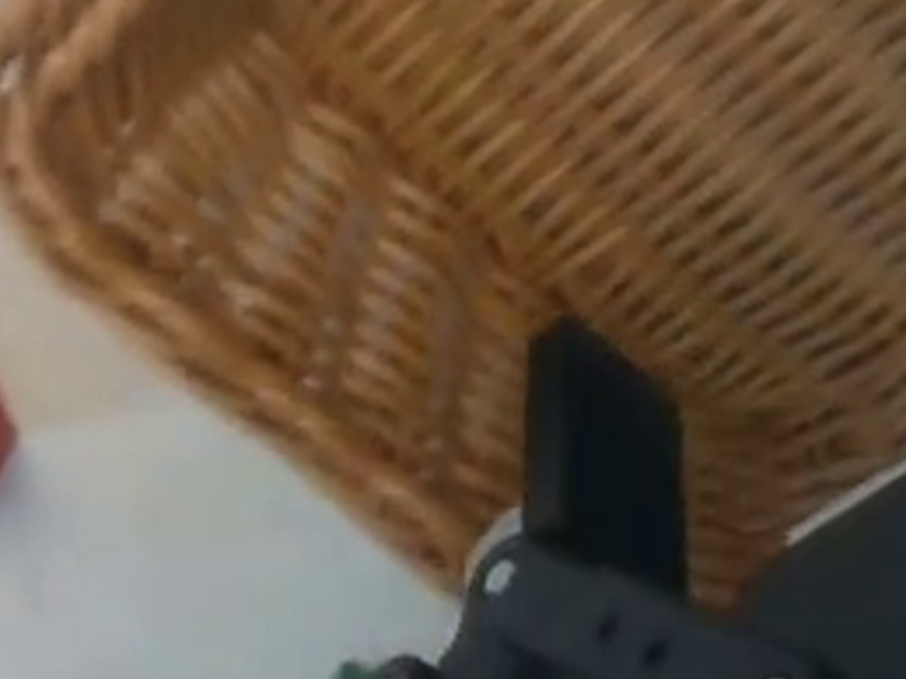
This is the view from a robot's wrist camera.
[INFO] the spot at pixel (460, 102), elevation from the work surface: 1.6 cm.
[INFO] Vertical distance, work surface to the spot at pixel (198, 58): 3.3 cm.
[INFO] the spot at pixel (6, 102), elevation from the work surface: 6.7 cm.
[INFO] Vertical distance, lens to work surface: 33.3 cm.
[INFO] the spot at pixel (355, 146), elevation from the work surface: 1.8 cm.
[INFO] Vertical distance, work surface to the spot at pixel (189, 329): 6.6 cm.
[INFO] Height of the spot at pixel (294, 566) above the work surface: 0.0 cm.
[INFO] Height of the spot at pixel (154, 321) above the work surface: 6.6 cm.
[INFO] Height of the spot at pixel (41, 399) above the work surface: 0.0 cm.
